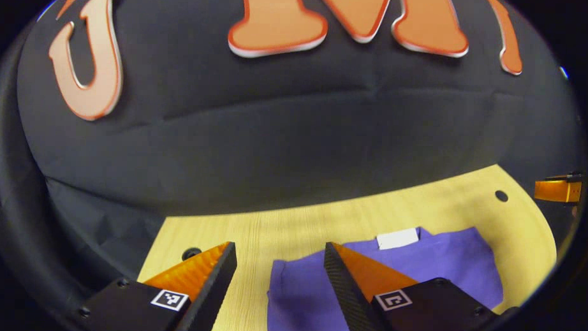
Operator: the spot at pixel <238, 302> further than 16 cm from cam
Robot: yes
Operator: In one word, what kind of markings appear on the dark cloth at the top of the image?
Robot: Letters
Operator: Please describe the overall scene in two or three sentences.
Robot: A piece of purple fabric with a white tag lies on a light wooden tabletop, with the two jaws of a black and orange gripper in the foreground. Behind the table hangs a dark cloth bearing large orange letters with white edges.
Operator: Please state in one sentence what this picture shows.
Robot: The picture shows a gripper with black and orange jaws positioned above a purple cloth item on a light wooden table, in front of a dark backdrop with orange lettering.
